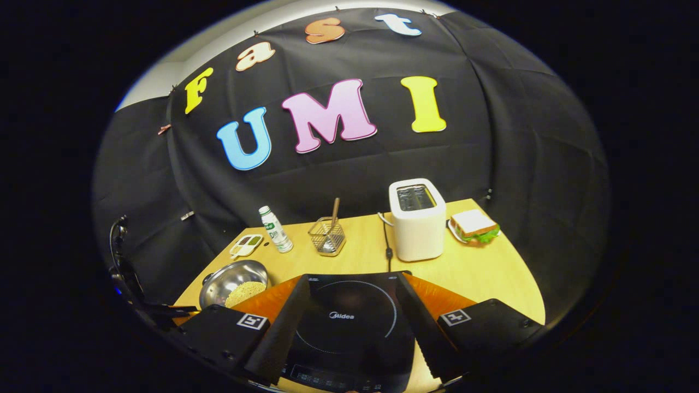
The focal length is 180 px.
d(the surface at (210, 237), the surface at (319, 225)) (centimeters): 90.7
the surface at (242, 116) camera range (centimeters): 65.1
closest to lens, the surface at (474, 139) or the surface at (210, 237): surface at (474, 139)
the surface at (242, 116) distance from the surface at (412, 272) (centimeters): 100.3
